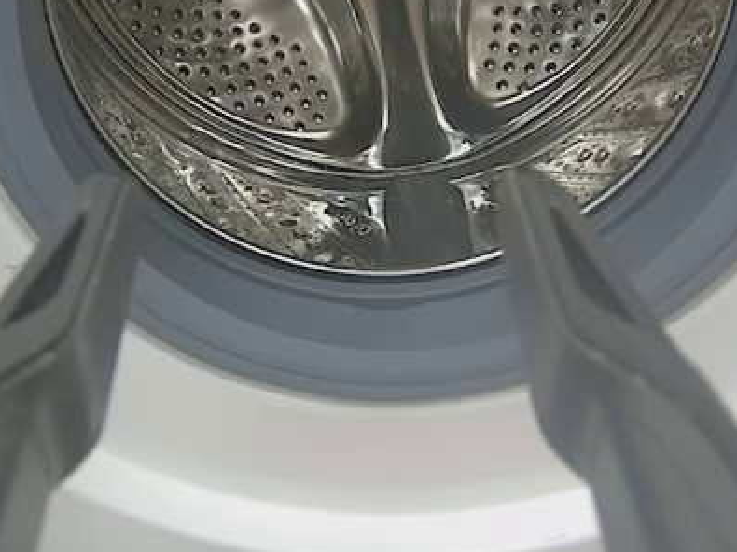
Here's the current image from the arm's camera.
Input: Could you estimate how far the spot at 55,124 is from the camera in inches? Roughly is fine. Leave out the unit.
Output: 15
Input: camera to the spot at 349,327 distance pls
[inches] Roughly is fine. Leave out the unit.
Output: 17
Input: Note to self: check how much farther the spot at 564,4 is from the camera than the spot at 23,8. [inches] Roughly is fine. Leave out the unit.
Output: 16
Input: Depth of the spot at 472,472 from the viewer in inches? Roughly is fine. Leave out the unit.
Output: 18
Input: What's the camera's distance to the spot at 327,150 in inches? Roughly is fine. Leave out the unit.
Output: 31
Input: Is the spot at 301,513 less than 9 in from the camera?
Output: No
